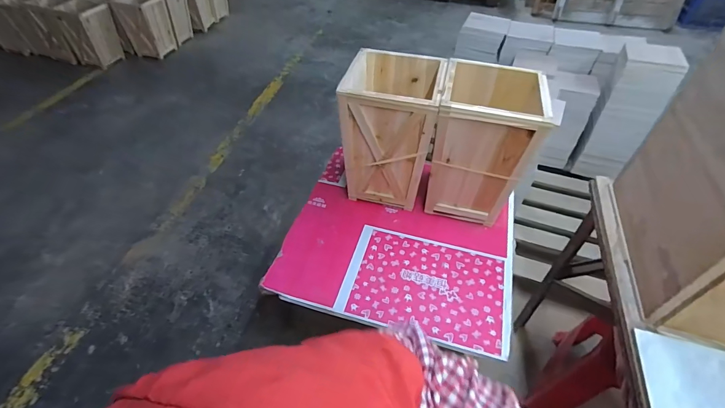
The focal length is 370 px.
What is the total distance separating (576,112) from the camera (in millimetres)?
1579

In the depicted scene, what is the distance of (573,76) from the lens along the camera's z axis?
155.6 centimetres

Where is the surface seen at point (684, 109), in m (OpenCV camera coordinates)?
(0.538, -0.158, 0.611)

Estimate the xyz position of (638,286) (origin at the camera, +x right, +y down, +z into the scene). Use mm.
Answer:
(478, 143, 634)

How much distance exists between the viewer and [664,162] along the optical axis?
0.636 meters

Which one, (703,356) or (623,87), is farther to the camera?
(623,87)

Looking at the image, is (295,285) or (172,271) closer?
(295,285)

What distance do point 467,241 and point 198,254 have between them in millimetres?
1091

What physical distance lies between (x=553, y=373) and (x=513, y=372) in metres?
0.139

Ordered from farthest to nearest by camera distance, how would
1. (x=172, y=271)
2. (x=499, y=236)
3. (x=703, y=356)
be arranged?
(x=172, y=271), (x=499, y=236), (x=703, y=356)

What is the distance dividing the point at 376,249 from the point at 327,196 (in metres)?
0.255

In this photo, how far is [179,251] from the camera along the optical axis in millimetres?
1522

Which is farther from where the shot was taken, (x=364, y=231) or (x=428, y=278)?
(x=364, y=231)

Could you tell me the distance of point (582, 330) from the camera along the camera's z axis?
1.099m

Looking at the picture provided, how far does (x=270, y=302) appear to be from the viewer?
144.7cm

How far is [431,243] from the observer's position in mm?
1034

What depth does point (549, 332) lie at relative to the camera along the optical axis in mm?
1324

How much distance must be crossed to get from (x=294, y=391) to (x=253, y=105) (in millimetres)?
2360

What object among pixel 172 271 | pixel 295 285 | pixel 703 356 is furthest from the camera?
pixel 172 271

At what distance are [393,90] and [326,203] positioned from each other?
15.44 inches

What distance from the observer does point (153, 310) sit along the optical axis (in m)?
1.398

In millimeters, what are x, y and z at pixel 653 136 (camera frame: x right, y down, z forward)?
(543, -127, 683)

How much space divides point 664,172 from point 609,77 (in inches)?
44.59
